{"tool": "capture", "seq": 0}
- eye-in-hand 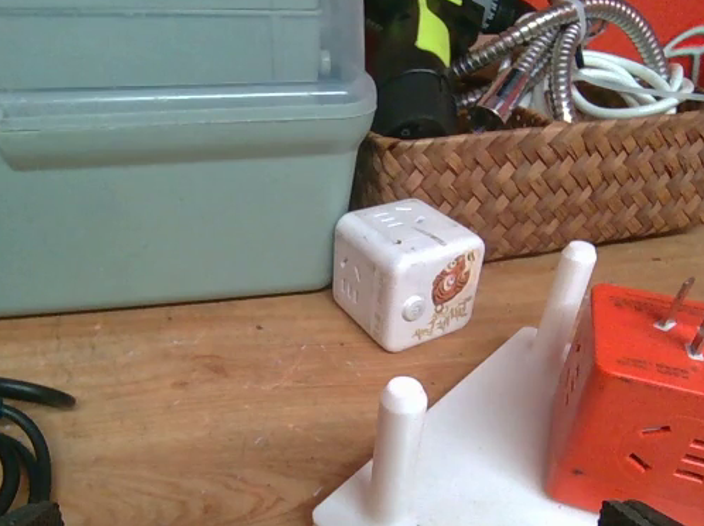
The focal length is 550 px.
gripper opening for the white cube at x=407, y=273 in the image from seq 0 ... 7.7 centimetres
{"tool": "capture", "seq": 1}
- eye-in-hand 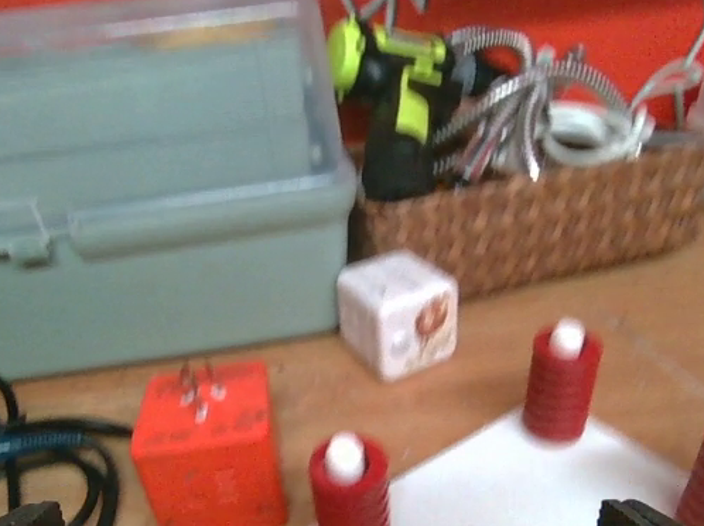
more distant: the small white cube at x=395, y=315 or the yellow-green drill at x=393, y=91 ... The yellow-green drill
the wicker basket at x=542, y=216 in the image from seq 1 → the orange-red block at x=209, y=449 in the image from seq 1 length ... 28.4 centimetres
